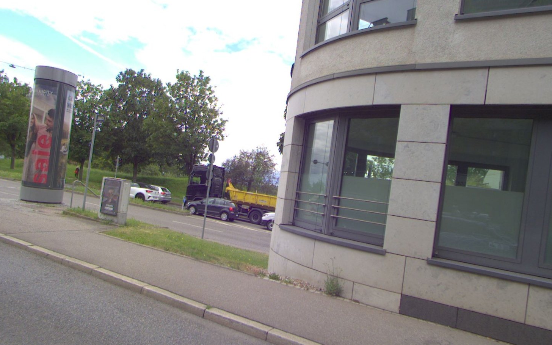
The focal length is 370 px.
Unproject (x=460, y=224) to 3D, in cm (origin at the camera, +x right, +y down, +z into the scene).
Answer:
(244, 67, 517)

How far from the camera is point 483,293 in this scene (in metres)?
4.76

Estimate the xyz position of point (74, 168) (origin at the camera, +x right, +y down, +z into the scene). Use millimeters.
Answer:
(-26518, -468, 47234)

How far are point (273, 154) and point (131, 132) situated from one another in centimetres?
1534

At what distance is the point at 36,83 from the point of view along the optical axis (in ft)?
42.9

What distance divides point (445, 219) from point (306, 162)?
2.68 m

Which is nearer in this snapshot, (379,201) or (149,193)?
(379,201)

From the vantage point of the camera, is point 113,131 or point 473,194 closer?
point 473,194

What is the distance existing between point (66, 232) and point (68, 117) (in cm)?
763

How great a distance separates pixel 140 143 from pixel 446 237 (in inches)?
1499

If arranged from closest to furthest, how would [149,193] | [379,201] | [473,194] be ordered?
[473,194] < [379,201] < [149,193]

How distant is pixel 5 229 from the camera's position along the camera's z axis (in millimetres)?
6960

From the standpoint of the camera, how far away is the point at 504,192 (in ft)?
16.4

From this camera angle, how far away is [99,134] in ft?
121

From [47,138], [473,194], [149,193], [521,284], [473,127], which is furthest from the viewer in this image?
[149,193]

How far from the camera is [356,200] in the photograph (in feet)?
19.2

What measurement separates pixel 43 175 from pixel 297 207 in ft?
35.1

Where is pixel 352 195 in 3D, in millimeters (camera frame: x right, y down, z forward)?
(1194, 354, 5993)

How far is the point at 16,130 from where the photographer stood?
1578 inches

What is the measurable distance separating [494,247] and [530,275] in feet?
1.58

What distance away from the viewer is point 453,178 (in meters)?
5.25

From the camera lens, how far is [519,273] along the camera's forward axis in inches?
189

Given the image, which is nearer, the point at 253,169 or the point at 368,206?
the point at 368,206
